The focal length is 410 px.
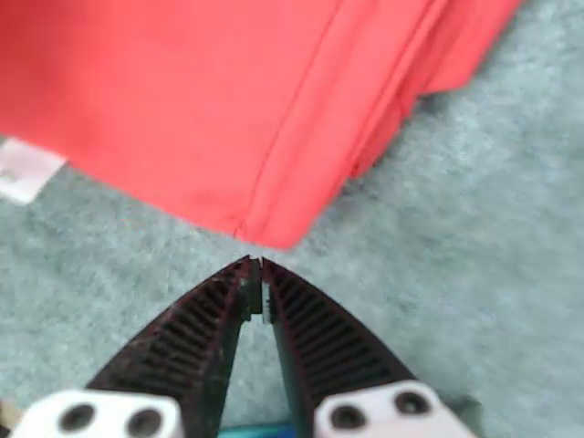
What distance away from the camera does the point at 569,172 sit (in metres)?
0.143

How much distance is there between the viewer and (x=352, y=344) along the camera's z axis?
0.095m

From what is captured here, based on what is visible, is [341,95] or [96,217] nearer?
[341,95]

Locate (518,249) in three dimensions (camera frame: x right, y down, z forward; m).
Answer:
(0.088, 0.014, 0.157)

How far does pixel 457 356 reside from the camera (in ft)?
0.600

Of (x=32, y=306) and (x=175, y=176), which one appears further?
(x=32, y=306)

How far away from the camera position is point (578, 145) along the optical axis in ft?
0.455

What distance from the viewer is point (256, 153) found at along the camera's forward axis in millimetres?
141

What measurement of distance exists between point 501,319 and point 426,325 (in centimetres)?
3.0

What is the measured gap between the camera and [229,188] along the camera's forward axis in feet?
0.481

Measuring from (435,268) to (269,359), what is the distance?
0.083 m

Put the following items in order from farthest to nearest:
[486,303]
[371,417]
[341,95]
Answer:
[486,303]
[341,95]
[371,417]

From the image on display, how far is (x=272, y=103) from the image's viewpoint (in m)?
0.133

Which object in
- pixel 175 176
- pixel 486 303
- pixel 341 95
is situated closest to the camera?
pixel 341 95

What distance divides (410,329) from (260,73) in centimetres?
12.1

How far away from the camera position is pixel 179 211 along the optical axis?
15.1cm

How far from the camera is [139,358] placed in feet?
0.294

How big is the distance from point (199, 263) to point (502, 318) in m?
0.127

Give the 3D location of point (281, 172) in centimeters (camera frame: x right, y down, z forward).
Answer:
(-0.2, -1.4, 13.8)

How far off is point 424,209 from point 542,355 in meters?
0.093

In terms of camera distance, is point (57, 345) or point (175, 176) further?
point (57, 345)

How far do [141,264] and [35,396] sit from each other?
0.340 ft

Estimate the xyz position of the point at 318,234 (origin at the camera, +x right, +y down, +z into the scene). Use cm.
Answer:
(1.2, 0.8, 15.8)
